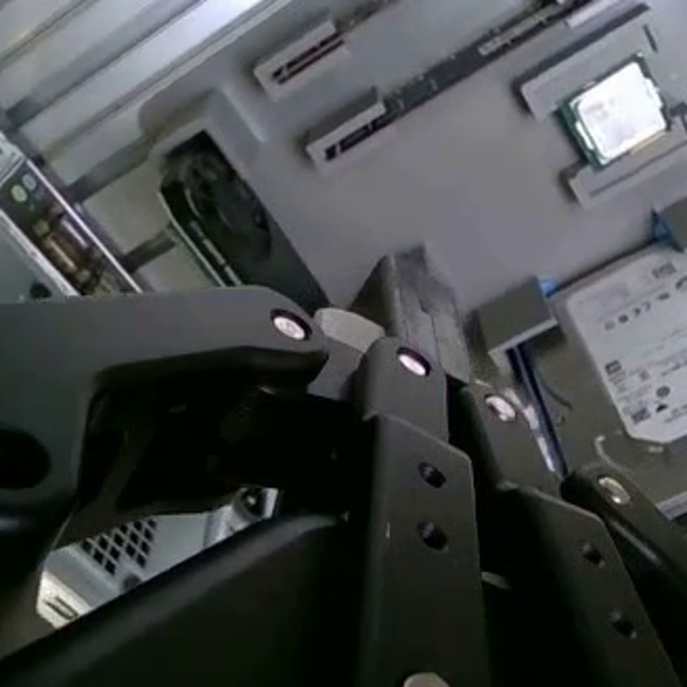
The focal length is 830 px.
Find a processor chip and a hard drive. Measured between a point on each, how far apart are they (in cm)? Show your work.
Processor chip: at (614, 116), depth ≈ 33.7 cm
Hard drive: at (685, 378), depth ≈ 30.8 cm
Gap across the image ≈ 10.7 cm
Depth gap = 33.7 − 30.8 = 2.9 cm
Distance = √(gap across the image² + depth gap²) = √(10.7² + 2.9²) = 11.1 cm
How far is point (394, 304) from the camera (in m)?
0.147
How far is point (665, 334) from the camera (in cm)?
32.9
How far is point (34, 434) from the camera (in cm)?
7.2
